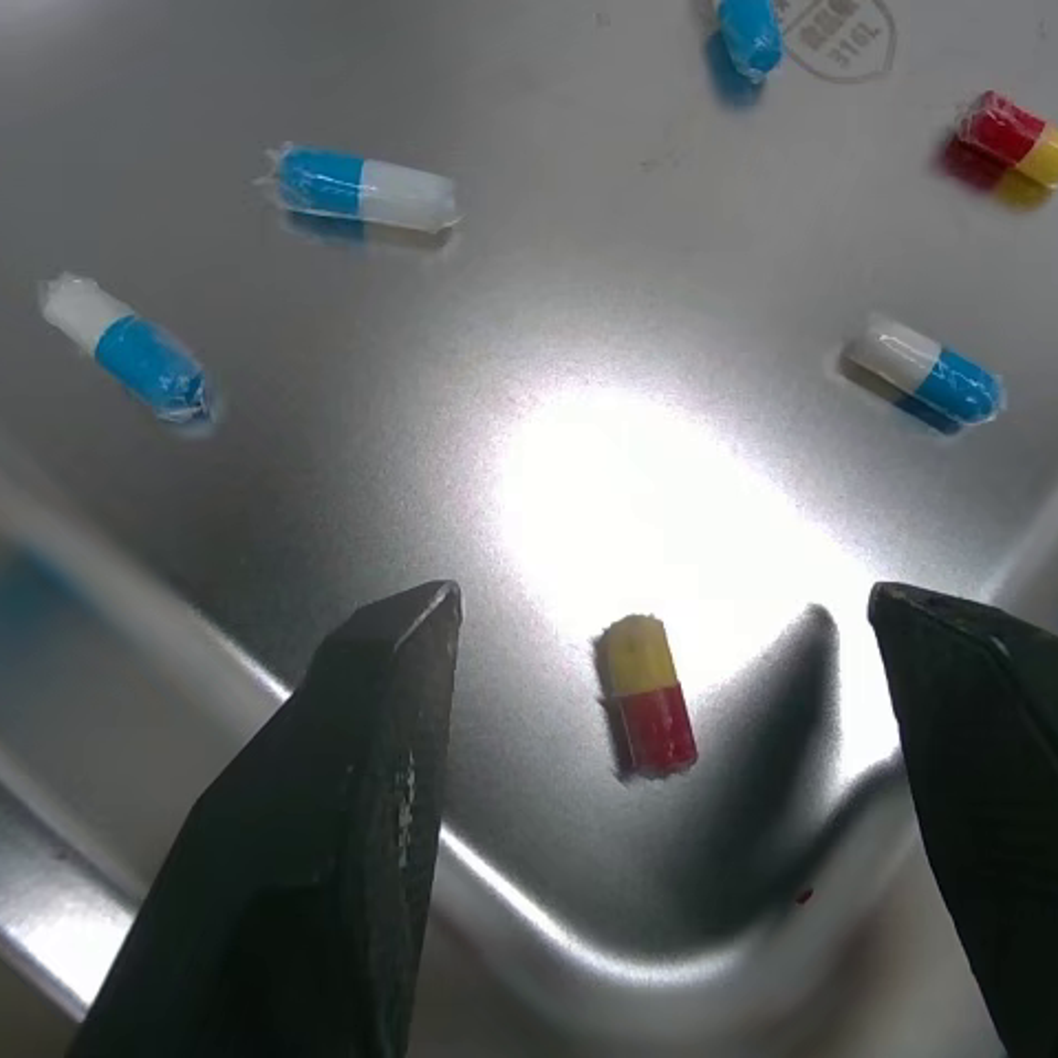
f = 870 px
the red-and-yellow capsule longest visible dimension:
19 mm
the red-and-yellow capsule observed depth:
101 mm
